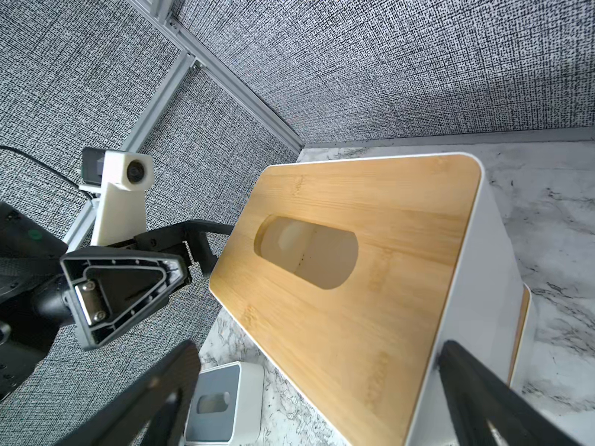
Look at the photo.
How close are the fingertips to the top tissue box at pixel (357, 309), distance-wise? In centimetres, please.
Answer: roughly 3.3 cm
